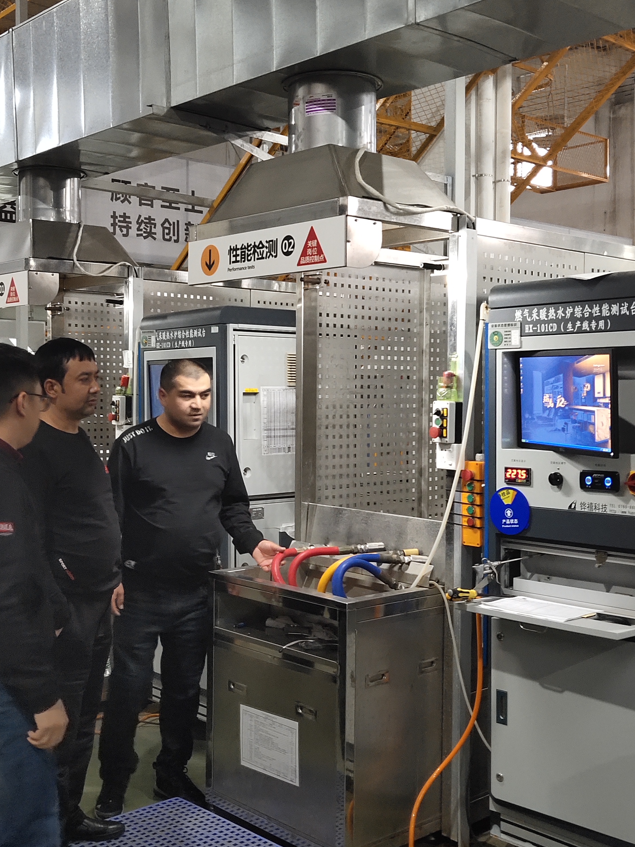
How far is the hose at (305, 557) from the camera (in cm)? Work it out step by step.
Endpoints: (287, 584), (337, 546)
Actual span ≈ 21.8 cm
Span in pixels = √((337 - 287)² + (584 - 546)²) = 63 px
Focal length ≈ 1170 px
Distance = focal length · actual span / span in pixels = 1170 · 21.8 / 63 = 404.9 cm
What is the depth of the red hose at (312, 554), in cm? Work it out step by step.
Endpoints: (288, 584), (338, 546)
Actual span ≈ 21.9 cm
Span in pixels = √((338 - 288)² + (584 - 546)²) = 63 px
Distance = focal length · actual span / span in pixels = 1170 · 21.9 / 63 = 406.7 cm
